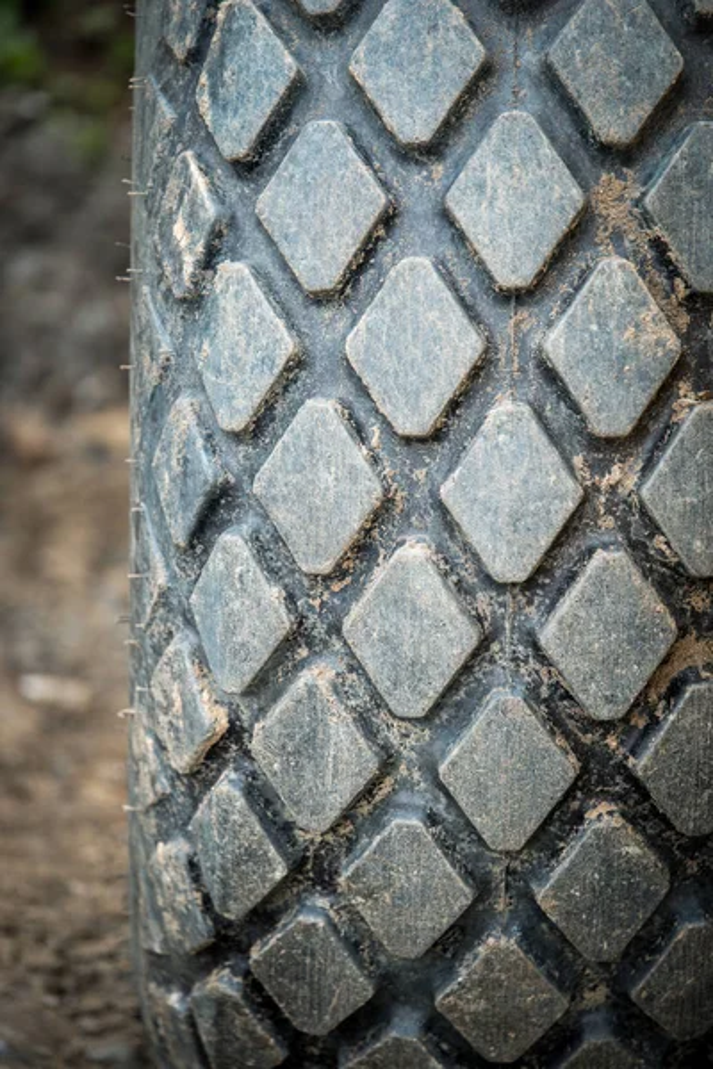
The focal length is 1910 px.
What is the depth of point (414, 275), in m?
0.786
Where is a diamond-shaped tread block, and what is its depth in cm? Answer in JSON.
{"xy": [512, 492], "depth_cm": 79.0}
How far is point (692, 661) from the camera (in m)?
0.812
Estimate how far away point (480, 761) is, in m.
0.806
